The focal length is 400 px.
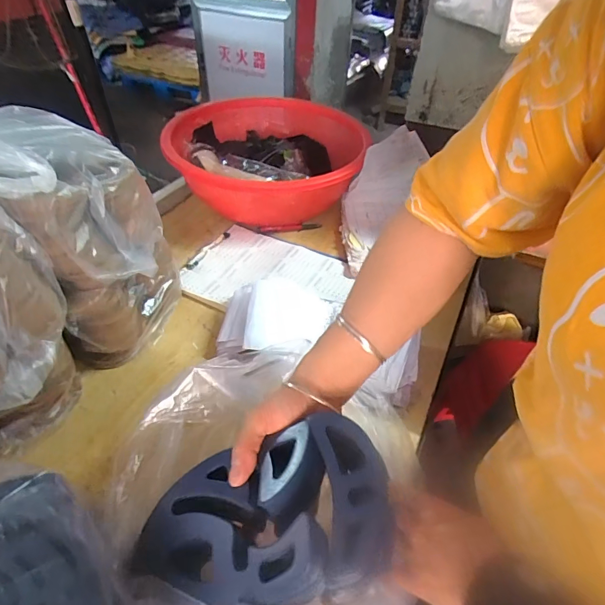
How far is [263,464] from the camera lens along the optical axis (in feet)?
1.02

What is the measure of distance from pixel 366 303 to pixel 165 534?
9.70 inches

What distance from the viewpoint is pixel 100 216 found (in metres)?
0.48

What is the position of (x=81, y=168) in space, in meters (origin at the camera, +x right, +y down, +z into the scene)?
(-0.247, -0.150, 0.449)

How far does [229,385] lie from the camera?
39.4 cm

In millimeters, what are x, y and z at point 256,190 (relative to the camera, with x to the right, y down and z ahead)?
(-77, -188, 677)

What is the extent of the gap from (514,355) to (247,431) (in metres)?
0.75

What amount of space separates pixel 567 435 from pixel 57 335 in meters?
0.47

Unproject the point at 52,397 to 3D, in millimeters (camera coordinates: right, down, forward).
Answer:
(-286, 108, 459)

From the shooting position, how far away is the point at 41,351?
0.42m

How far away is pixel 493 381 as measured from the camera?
2.868 feet

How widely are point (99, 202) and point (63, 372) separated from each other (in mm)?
198

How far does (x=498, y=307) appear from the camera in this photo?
0.99m

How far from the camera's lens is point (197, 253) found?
29.25 inches

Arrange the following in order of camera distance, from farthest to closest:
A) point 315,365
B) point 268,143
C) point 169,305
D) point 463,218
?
point 268,143 → point 169,305 → point 315,365 → point 463,218

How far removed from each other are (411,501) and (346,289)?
37.7 cm

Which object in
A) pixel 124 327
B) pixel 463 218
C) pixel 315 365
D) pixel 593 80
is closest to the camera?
pixel 593 80

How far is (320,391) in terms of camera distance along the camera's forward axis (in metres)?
0.34

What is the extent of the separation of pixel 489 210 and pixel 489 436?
0.72m

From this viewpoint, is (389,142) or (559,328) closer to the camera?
(559,328)

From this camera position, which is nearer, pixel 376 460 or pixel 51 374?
pixel 376 460

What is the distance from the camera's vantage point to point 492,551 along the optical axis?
30.1 cm

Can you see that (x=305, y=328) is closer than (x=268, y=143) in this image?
Yes
